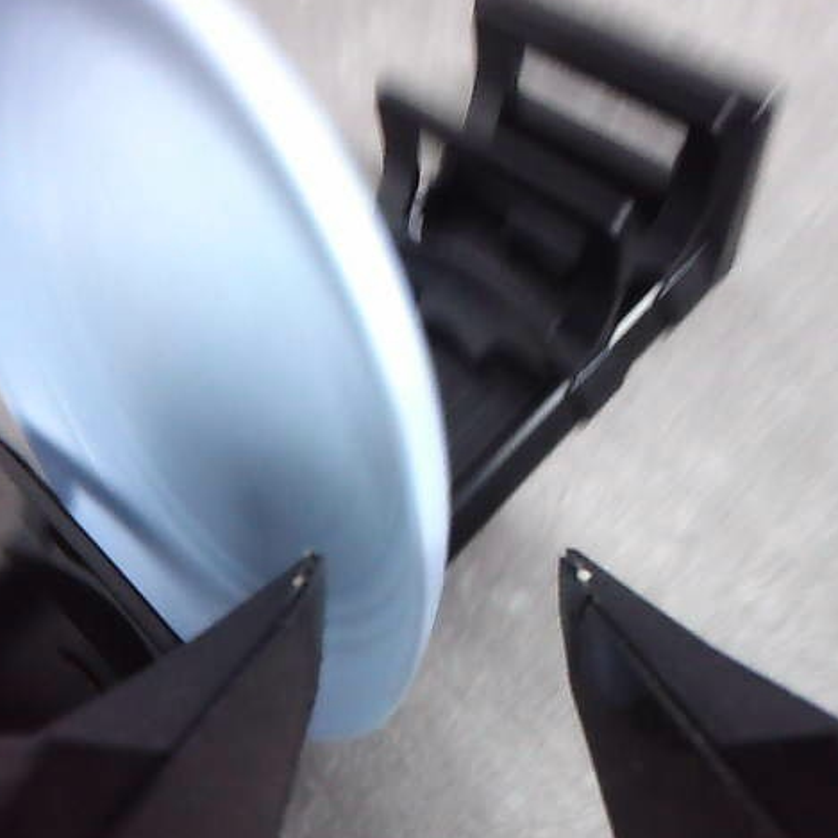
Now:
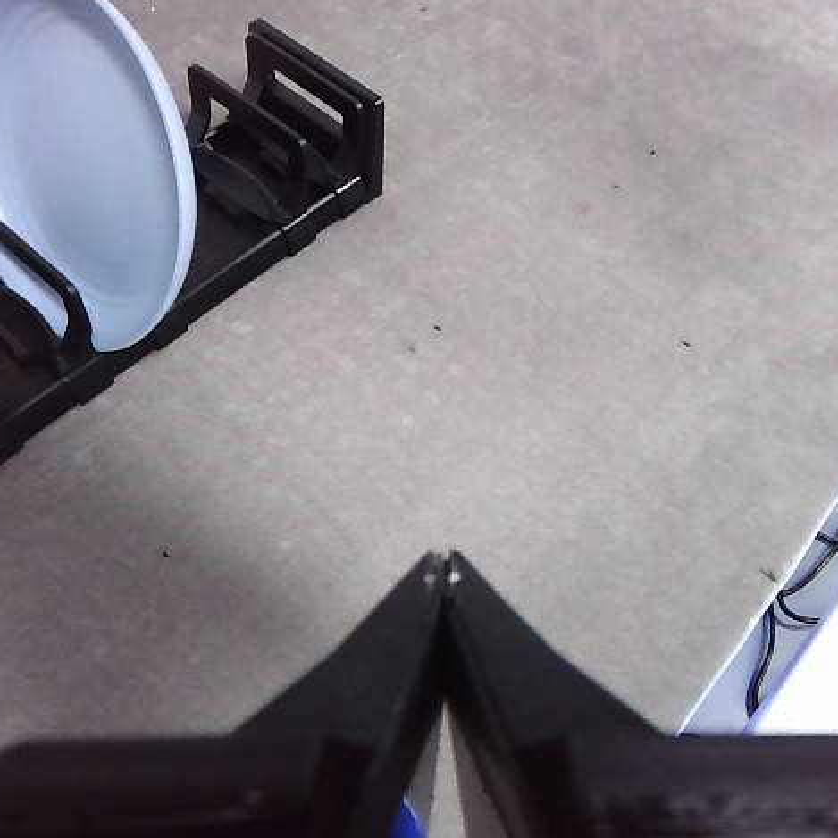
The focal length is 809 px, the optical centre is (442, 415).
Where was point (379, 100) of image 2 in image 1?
[760, 111]
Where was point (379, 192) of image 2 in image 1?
[730, 266]
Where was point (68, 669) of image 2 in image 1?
out of view
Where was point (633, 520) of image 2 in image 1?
out of view
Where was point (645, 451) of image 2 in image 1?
out of view
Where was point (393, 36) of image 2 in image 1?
out of view
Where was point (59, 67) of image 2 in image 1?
[117, 166]
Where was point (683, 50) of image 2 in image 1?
out of view
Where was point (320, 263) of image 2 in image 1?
[640, 434]
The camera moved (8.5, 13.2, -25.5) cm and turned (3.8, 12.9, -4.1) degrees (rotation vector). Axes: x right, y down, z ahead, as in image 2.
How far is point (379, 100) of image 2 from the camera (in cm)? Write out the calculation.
Same point in image 1: (760, 111)
Lens distortion: small
With the camera's turn undone = (760, 111) rotated by (-3.8, -12.9, 4.1) degrees = (577, 202)
Disparity in x = 577 − 379 = 198 px
Pixels from centre = 577 − 442 = 135 px
Depth = (focal length × move right − pixels from centre × move ahead) ÷ disparity = (809 × 8.5 − 135 × (-25.5)) ÷ 198 = (6876.5 − (-3442.5)) ÷ 198 = 10319 ÷ 198 = 52.1 cm
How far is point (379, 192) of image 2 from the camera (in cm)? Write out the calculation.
Same point in image 1: (730, 266)
Lens distortion: small
With the camera's turn undone = (730, 266) rotated by (-3.8, -12.9, 4.1) degrees = (543, 341)
Disparity in x = 543 − 379 = 164 px
Pixels from centre = 543 − 442 = 101 px
Depth = (focal length × move right − pixels from centre × move ahead) ÷ disparity = (809 × 8.5 − 101 × (-25.5)) ÷ 164 = (6876.5 − (-2575.5)) ÷ 164 = 9452 ÷ 164 = 57.6 cm
